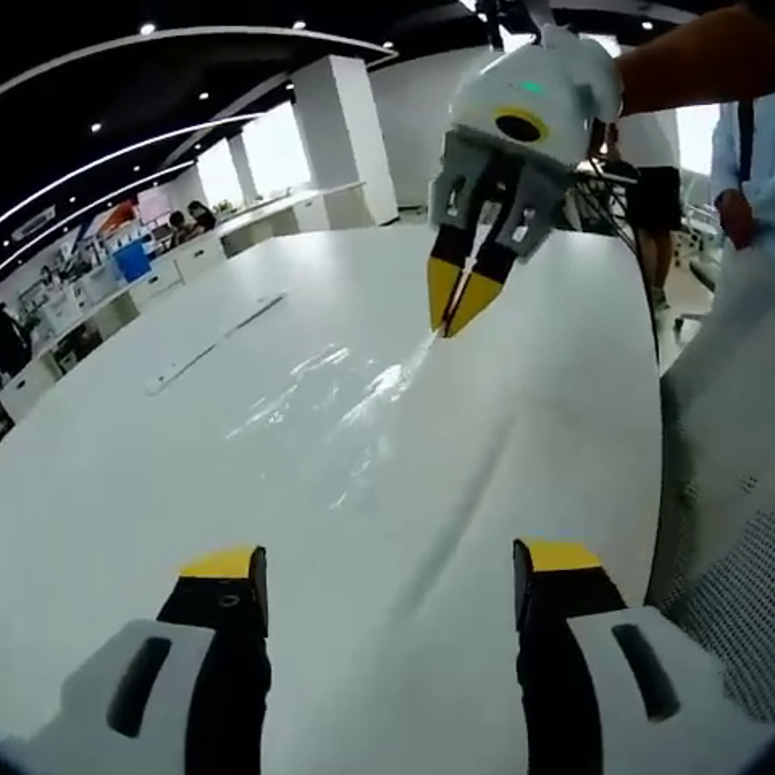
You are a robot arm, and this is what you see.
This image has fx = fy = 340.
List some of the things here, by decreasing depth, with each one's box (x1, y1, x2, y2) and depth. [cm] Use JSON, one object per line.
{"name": "white cabinet", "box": [294, 195, 329, 232], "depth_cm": 304.8}
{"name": "white cabinet", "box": [174, 236, 226, 283], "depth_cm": 219.7}
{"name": "white cabinet", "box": [129, 258, 182, 312], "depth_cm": 193.8}
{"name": "blue box", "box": [115, 241, 150, 283], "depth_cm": 179.3}

